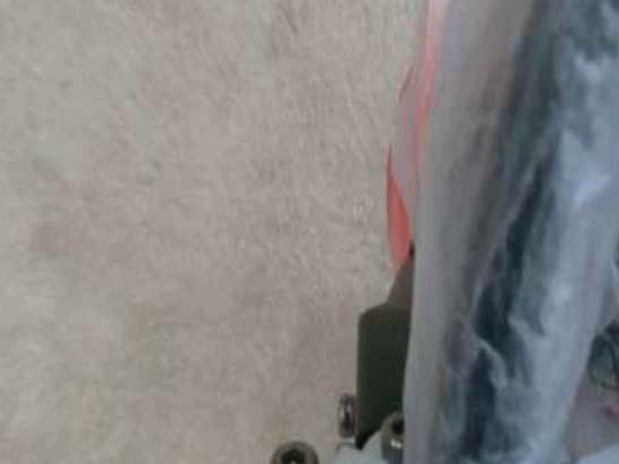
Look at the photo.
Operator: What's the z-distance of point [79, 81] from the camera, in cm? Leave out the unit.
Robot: 44.3
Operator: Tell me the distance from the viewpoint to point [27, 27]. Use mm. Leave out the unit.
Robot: 441
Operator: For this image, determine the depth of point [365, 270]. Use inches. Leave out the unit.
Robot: 18.0
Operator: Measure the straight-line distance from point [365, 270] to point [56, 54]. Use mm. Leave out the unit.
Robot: 265
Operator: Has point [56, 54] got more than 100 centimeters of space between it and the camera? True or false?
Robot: false
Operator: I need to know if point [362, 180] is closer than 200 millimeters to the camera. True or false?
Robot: false
